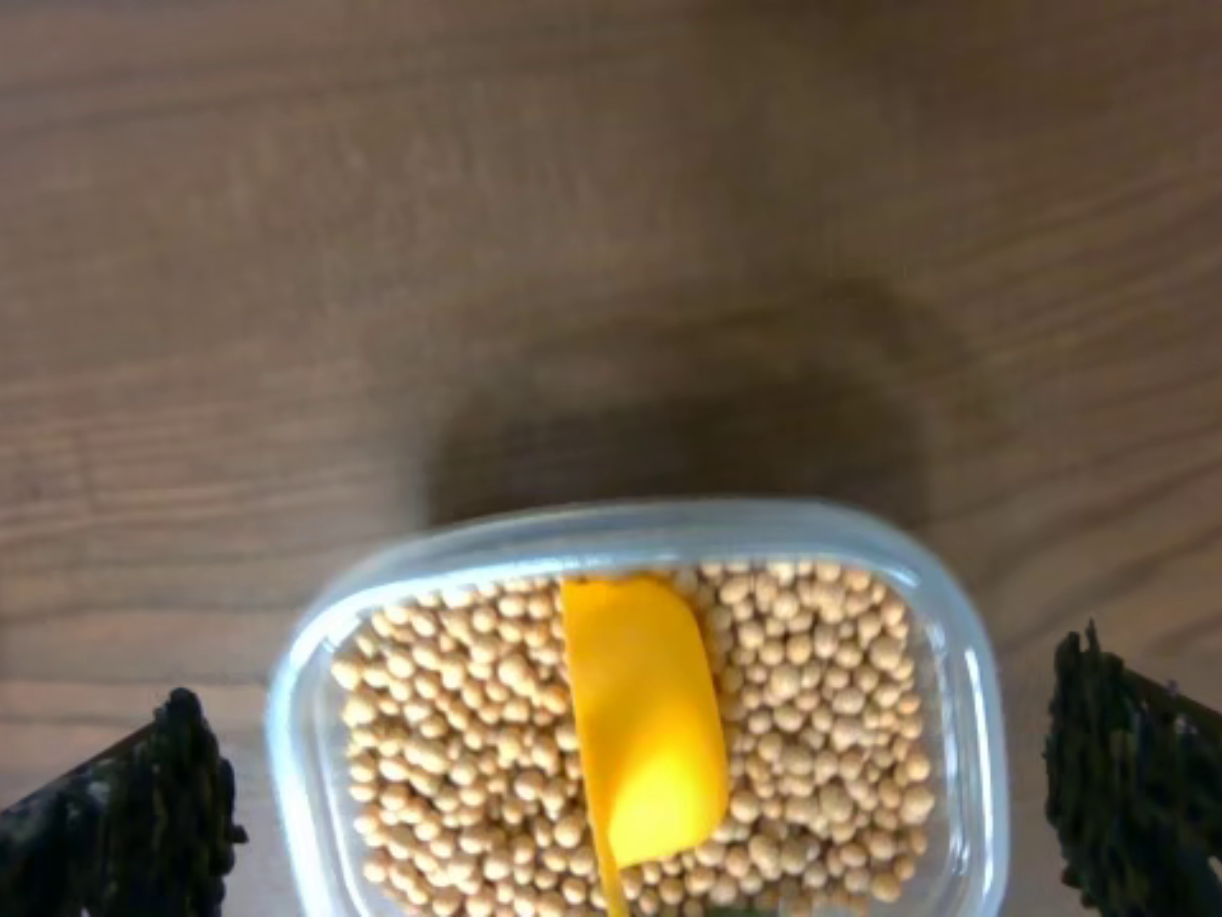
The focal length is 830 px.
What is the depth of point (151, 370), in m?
0.25
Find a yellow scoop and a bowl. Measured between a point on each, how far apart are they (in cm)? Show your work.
Yellow scoop: pixel (635, 653), depth ≈ 18.5 cm
Bowl: pixel (670, 533), depth ≈ 17.5 cm
Offset across the image ≈ 2.9 cm
Depth offset = 18.5 − 17.5 = 1.0 cm
Total distance = √(offset across the image² + depth offset²) = √(2.9² + 1.0²) = 3.1 cm
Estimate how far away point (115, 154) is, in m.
0.24
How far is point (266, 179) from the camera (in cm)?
23.7
